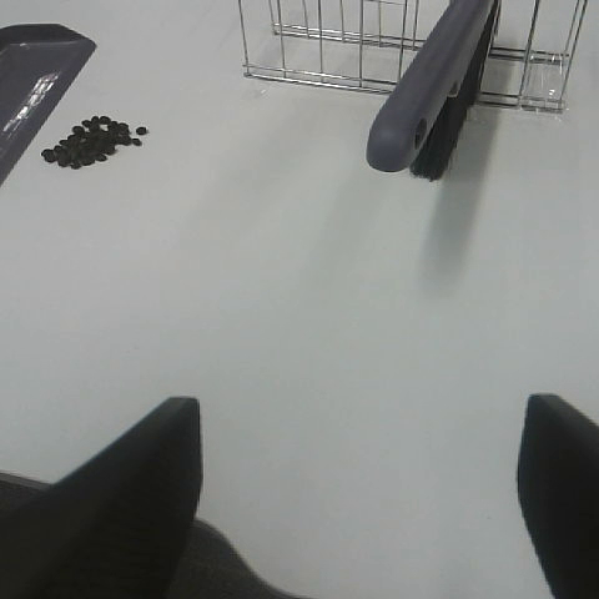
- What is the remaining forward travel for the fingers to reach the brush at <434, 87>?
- 27.1 centimetres in the pointing direction.
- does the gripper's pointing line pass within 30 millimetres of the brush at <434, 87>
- no
